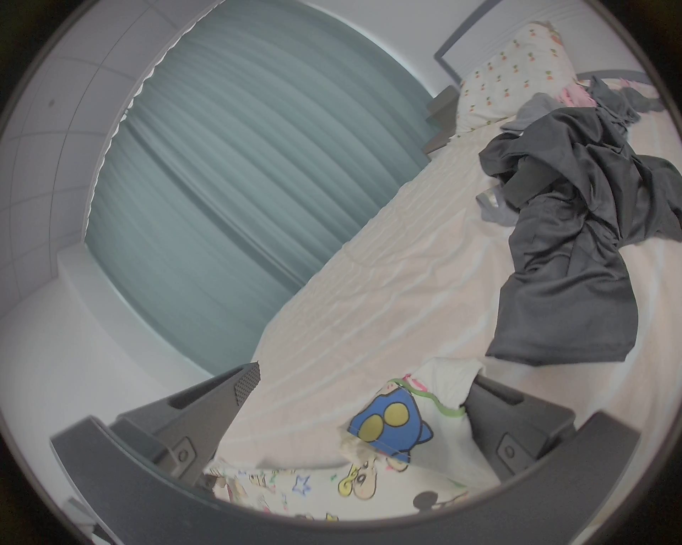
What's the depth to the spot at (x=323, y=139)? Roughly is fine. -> Approx. 1.03 metres
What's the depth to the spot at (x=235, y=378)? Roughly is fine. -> Approx. 0.07 metres
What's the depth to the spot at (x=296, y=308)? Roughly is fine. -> Approx. 0.88 metres
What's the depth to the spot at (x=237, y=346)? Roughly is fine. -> Approx. 1.57 metres
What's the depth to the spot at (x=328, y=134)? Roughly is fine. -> Approx. 1.02 metres
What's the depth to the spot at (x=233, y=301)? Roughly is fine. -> Approx. 1.39 metres
